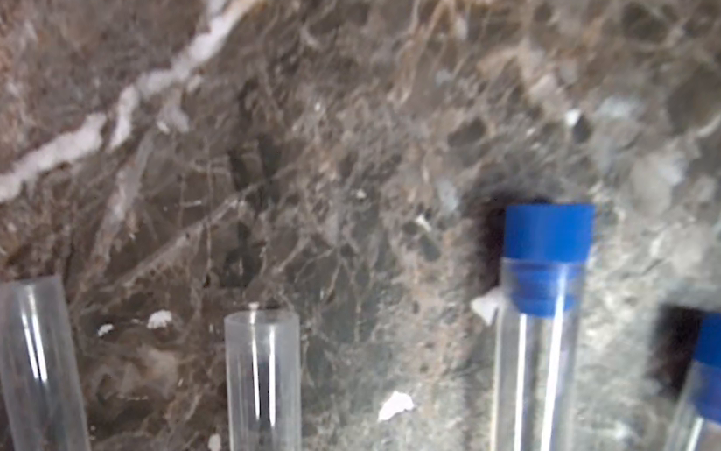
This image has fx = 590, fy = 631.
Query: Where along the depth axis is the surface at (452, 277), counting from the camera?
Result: Estimated at 0.131 m.
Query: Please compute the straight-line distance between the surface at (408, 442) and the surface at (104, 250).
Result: 0.077 m or so.
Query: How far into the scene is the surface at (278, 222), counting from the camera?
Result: 0.124 m, roughly.
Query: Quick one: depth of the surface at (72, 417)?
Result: Looks like 0.114 m.
